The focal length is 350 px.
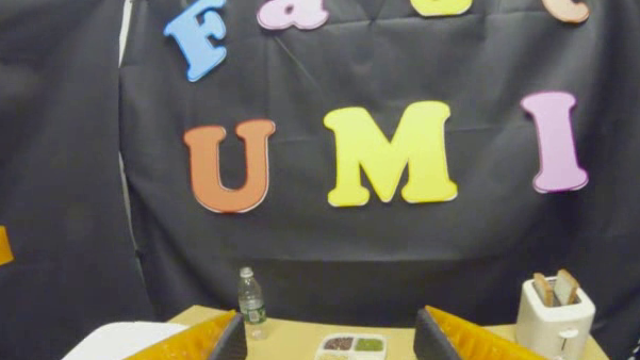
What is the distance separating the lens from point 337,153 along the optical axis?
0.96 metres

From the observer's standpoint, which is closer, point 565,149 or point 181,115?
point 565,149

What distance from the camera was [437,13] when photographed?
34.81 inches

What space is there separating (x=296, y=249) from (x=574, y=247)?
32.21 inches

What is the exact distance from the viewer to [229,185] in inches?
40.35

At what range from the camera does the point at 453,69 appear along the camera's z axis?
875mm

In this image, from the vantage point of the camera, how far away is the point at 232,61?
1.03m

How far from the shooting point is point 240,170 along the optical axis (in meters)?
1.02

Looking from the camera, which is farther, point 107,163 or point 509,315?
point 107,163

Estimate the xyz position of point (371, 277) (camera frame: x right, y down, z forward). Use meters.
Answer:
(0.142, 0.308, 0.907)

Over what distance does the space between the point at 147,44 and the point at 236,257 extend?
0.97m

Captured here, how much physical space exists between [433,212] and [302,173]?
0.39 m

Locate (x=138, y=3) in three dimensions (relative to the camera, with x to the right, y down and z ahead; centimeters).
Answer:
(-76.6, -84.5, 110.2)

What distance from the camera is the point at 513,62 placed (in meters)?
0.82

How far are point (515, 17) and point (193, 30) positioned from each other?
107.5 centimetres

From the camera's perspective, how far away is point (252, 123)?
1011 millimetres

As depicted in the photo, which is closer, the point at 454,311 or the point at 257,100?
the point at 454,311

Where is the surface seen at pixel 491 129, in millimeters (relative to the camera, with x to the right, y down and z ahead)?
(469, -159, 840)

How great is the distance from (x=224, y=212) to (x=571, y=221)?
1036mm

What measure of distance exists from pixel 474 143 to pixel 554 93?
31.2 cm

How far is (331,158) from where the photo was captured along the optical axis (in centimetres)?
96.1
